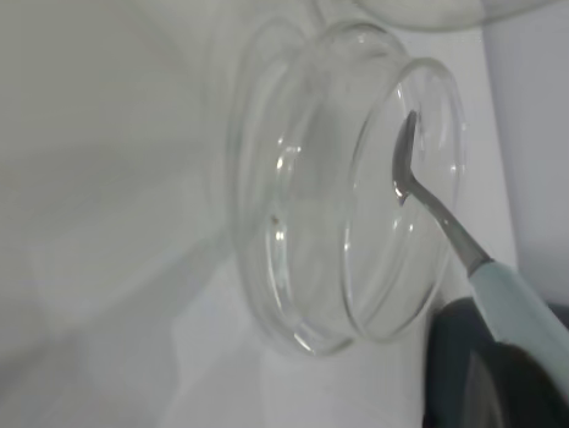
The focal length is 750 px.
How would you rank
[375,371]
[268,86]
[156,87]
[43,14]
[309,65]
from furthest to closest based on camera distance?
[375,371], [309,65], [268,86], [156,87], [43,14]

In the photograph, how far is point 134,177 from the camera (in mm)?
140

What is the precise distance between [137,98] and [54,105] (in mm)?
24

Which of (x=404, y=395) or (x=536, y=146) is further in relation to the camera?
(x=536, y=146)

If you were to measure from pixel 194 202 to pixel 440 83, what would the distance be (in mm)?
272

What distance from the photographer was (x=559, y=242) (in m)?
0.868

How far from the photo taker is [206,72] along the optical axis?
166mm

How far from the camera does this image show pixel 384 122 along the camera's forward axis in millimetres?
301

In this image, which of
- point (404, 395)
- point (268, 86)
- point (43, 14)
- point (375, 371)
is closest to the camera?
point (43, 14)

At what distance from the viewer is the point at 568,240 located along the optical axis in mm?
865

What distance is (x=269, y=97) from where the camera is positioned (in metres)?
0.197

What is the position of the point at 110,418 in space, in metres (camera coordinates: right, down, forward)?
(-0.031, 0.037, 0.134)

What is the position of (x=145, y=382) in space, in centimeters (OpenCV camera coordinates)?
(-2.7, 3.3, 14.4)

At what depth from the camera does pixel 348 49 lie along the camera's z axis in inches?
10.20

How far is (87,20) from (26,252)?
1.63 inches

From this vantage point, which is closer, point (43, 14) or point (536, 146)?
point (43, 14)

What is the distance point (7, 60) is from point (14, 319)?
0.038 metres

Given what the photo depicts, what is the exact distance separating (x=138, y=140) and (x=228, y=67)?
4.3 centimetres

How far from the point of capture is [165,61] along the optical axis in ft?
0.493

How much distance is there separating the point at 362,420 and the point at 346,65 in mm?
129

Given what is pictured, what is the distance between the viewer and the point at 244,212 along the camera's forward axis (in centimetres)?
18.5

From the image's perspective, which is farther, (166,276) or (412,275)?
(412,275)

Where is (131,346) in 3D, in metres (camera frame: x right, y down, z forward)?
(-0.029, 0.025, 0.140)
